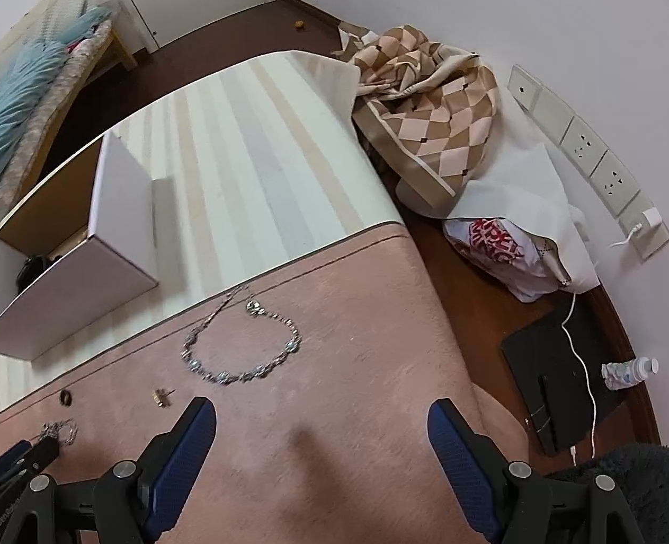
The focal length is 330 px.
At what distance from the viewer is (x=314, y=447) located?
5.90 inches

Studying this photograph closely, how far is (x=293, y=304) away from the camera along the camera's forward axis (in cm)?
18.7

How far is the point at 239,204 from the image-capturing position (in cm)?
22.7

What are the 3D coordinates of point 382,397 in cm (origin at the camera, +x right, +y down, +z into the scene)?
(2.5, 6.4, 15.8)

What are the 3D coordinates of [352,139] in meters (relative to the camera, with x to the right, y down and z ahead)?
(0.015, -0.105, 0.244)

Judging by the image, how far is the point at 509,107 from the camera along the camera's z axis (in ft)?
1.78

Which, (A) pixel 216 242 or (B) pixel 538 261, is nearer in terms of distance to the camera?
(A) pixel 216 242

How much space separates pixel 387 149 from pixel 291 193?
0.44 m

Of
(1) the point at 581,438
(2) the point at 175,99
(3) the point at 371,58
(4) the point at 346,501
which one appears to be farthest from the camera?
(3) the point at 371,58

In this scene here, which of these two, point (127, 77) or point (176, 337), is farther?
point (127, 77)

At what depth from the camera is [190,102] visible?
31.3 centimetres

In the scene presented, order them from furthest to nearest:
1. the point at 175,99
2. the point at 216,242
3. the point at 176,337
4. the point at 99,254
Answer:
the point at 175,99, the point at 216,242, the point at 176,337, the point at 99,254

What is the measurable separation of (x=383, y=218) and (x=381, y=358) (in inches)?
3.49

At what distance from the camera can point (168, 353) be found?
0.18 metres

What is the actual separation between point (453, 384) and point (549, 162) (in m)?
0.59

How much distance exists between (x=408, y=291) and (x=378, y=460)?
93 millimetres

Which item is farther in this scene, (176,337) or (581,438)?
(581,438)

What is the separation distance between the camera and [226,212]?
225 millimetres

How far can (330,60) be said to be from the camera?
389 mm

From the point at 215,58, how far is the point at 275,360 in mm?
1706

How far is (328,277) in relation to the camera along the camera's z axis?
19.2 centimetres

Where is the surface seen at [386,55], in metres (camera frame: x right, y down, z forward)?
(0.114, -0.472, 0.588)

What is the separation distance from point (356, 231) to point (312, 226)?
0.03 m
